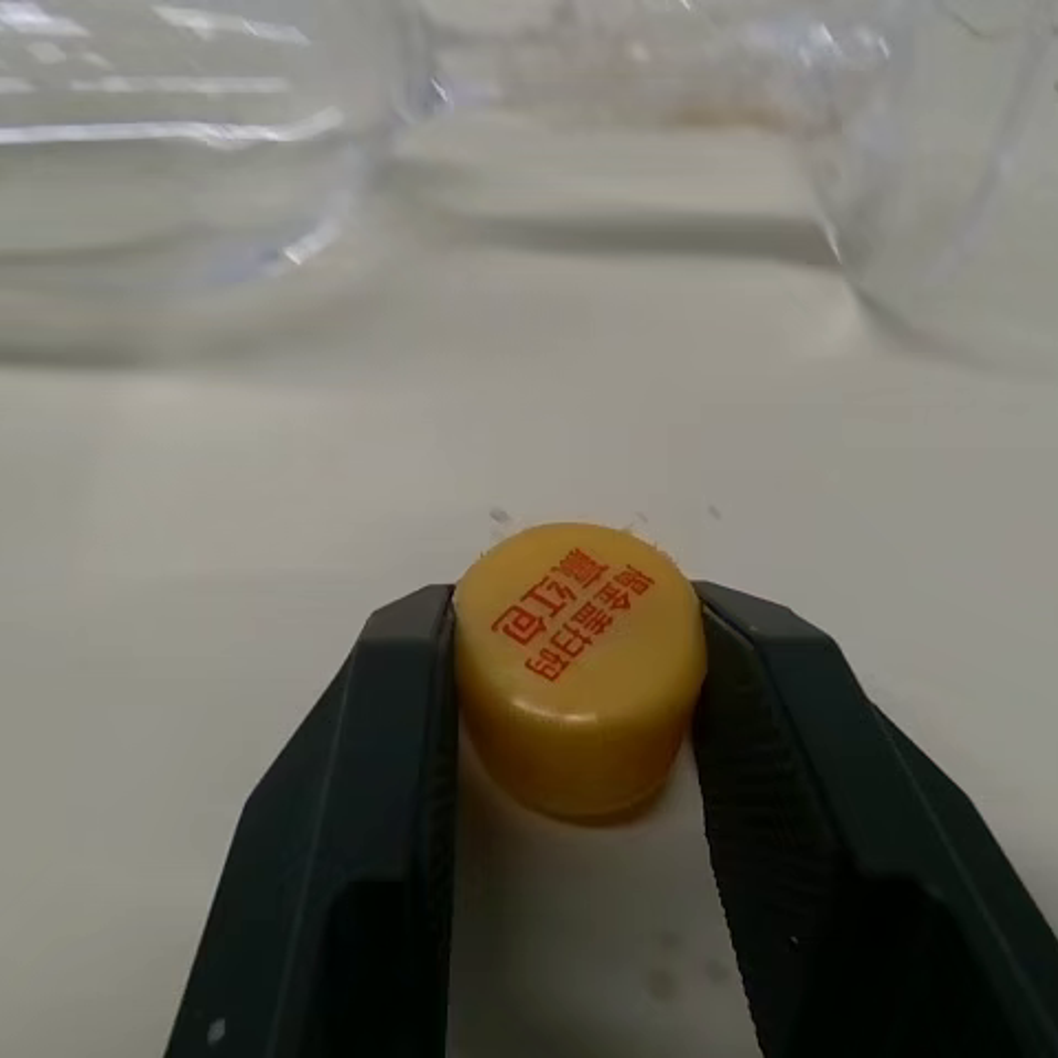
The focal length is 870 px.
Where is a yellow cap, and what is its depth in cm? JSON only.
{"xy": [578, 649], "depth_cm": 8.5}
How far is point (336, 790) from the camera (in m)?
0.065
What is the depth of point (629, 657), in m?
0.084
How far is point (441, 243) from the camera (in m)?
0.160
